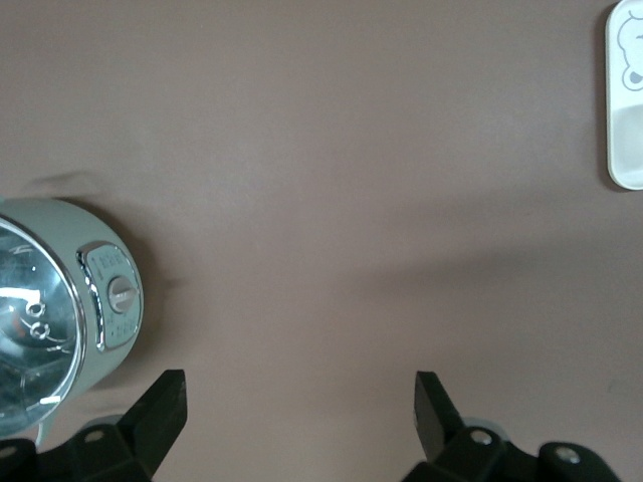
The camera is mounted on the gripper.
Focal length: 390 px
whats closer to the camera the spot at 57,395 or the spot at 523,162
The spot at 57,395
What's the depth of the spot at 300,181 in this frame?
19.2 in
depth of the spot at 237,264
19.9 in
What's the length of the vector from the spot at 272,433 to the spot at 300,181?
13.6 in
